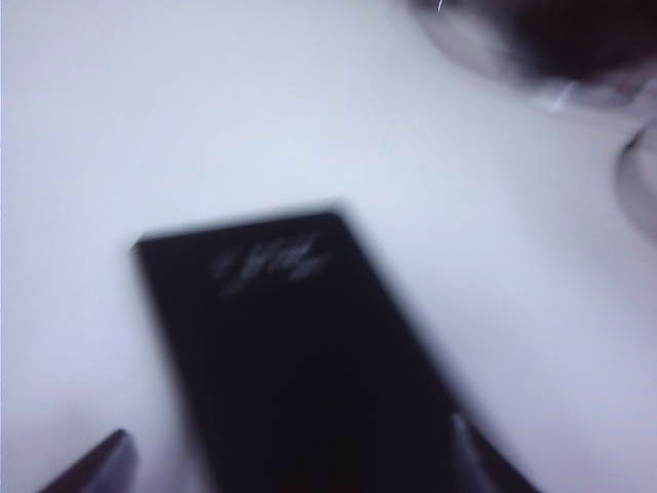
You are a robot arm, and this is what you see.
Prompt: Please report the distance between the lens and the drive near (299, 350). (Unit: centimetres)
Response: 14.7 centimetres

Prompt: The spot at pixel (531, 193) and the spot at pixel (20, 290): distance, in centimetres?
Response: 23.9 centimetres

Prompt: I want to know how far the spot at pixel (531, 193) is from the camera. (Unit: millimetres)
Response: 258 millimetres

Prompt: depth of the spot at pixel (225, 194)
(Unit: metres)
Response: 0.198 metres

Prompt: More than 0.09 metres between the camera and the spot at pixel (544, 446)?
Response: yes

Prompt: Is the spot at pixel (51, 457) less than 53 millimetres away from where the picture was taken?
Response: no

